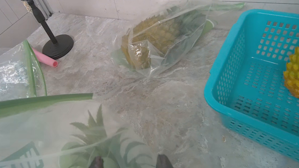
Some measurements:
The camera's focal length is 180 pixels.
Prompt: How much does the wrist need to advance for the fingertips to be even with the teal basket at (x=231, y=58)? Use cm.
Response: 25.8 cm.

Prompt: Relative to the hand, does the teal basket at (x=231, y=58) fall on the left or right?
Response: Right.

